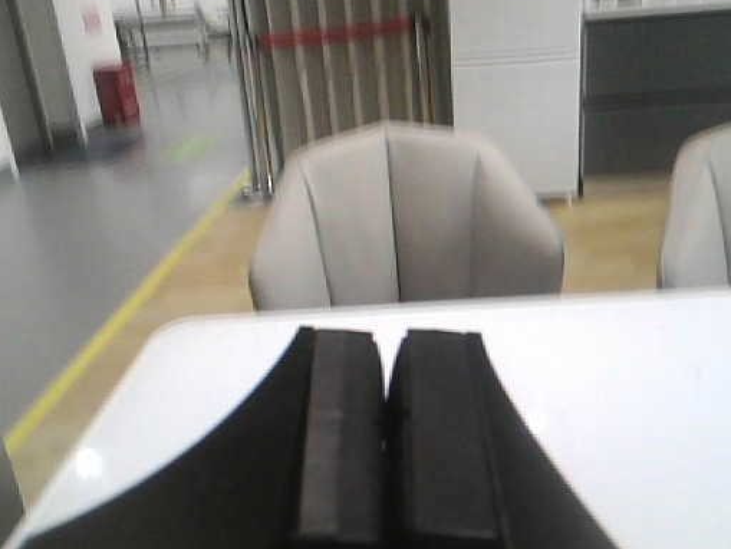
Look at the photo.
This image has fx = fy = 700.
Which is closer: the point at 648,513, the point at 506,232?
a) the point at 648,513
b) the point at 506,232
a
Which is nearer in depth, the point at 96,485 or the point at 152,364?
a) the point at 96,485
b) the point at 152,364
a
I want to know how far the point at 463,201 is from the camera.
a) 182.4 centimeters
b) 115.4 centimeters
b
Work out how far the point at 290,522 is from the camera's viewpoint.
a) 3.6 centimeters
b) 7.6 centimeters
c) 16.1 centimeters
b
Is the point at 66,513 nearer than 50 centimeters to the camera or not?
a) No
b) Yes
a
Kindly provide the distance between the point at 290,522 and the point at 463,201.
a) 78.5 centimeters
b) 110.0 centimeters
b
